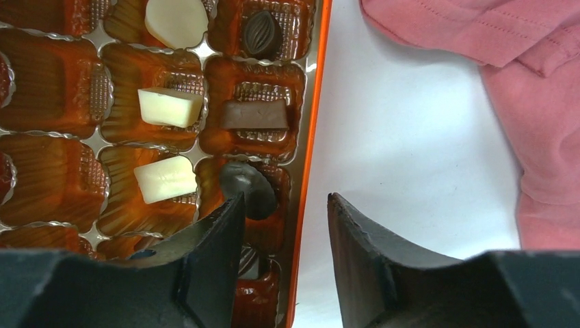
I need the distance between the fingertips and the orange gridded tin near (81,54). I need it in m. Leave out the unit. 0.128
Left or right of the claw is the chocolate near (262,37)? left
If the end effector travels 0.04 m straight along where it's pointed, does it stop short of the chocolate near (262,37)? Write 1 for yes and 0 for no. 1
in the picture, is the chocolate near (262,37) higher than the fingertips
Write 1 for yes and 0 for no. 1
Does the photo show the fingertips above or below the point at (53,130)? below
